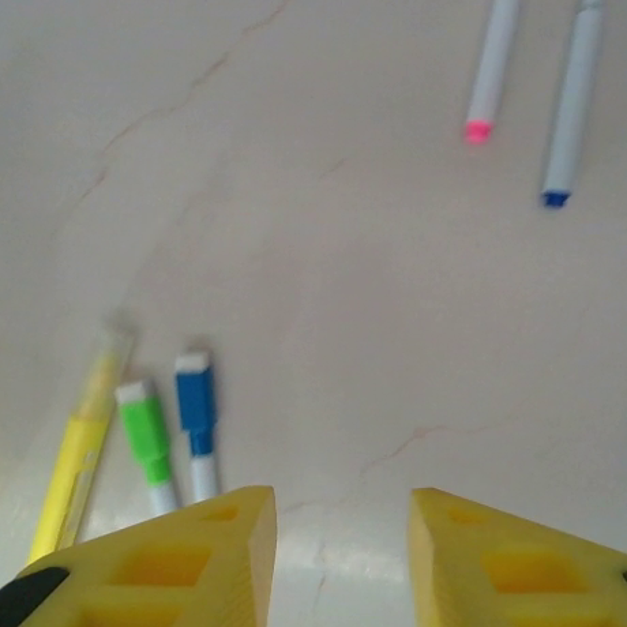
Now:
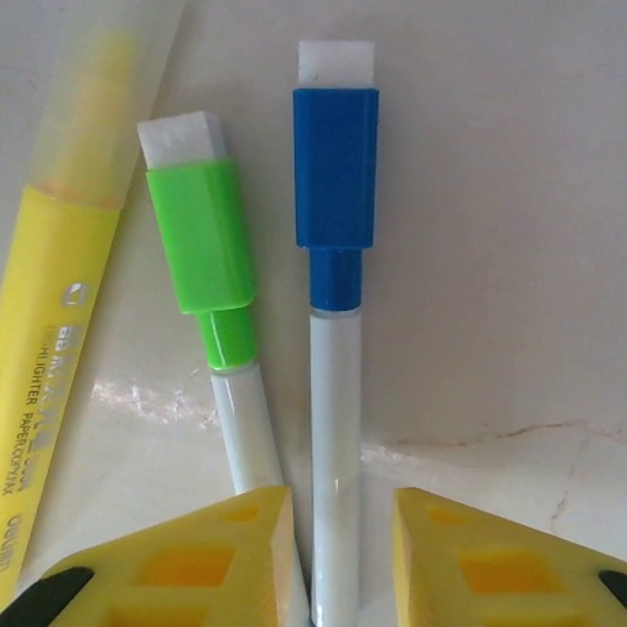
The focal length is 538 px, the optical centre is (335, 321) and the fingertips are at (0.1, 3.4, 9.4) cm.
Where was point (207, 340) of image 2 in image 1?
[147, 472]
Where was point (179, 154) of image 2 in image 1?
[132, 399]
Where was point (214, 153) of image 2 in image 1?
[147, 396]
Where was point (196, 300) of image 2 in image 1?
[141, 456]
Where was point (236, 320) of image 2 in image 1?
[159, 463]
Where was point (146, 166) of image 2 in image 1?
[119, 405]
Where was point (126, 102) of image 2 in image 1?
[111, 381]
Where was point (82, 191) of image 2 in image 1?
[93, 416]
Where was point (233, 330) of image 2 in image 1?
[158, 467]
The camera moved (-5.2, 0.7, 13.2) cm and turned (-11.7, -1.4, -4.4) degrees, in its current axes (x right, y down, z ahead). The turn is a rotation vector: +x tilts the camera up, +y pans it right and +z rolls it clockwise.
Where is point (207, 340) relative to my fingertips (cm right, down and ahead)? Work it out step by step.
In image 1: (147, 472)
Lens distortion: too large to triangulate
Depth by eye ~ 9.4 cm
Right of the camera = (x - centre x) * depth / focal length = (207 - 335) * 9.4 / 538 = -2.2 cm
Down from the camera = (y - centre y) * depth / focal length = (340 - 321) * 9.4 / 538 = 0.3 cm
From the fingertips = (right, down, depth) - fingertips = (-2.2, 0.3, 9.4) - (0.1, 3.4, 9.4) = (-2.3, -3.1, 0.0) cm
Is that point where the fingertips would close? no
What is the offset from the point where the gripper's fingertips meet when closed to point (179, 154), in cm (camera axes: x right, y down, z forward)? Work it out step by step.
In image 1: (132, 399)
Lens distortion: small
Without the rotation = (132, 399) rotated by (11.7, 1.4, 4.4) degrees = (147, 273)
Shift in y = 273 - 154 = 119 px
Pixels from centre = 273 - 321 = -48 px
Depth = (focal length * move down - pixels from centre * move ahead) / shift = (538 * 0.7 - (-48) * 13.2) / 119 = (376.6 - (-633.6)) / 119 = 1010.2 / 119 = 8.5 cm
Right of the camera = (x - centre x) * depth / focal length = (179 - 335) * 8.5 / 538 = -2.5 cm
Down from the camera = (y - centre y) * depth / focal length = (154 - 321) * 8.5 / 538 = -2.6 cm
From the fingertips = (right, down, depth) - fingertips = (-2.5, -2.6, 8.5) - (0.1, 3.4, 9.4) = (-2.6, -6.0, -0.9) cm
Is that point where the fingertips would close? no
